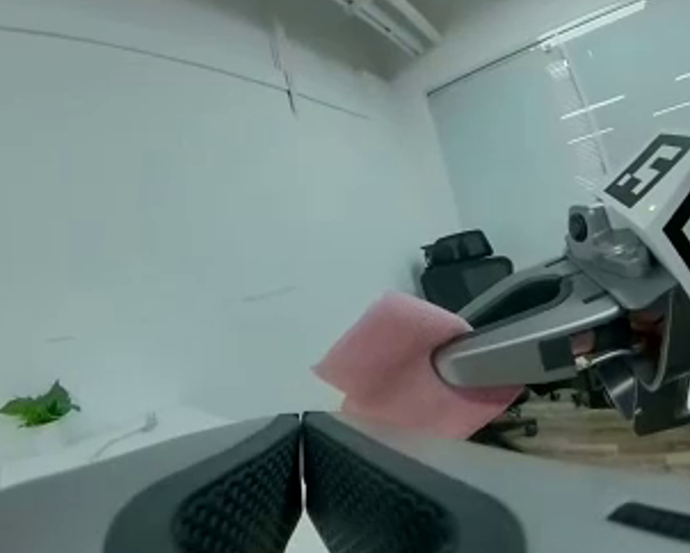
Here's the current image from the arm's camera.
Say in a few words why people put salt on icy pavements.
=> To melt the ice
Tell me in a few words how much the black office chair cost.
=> Can't tell from the photo
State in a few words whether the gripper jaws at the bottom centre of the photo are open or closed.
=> Closed, tips together
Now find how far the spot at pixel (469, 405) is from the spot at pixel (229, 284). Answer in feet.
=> approximately 4 feet
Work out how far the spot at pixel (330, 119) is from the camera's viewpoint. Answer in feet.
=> approximately 7 feet
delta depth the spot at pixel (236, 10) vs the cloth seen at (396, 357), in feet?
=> approximately 4 feet
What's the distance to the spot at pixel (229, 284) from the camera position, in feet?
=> approximately 4 feet
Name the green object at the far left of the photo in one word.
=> Plant
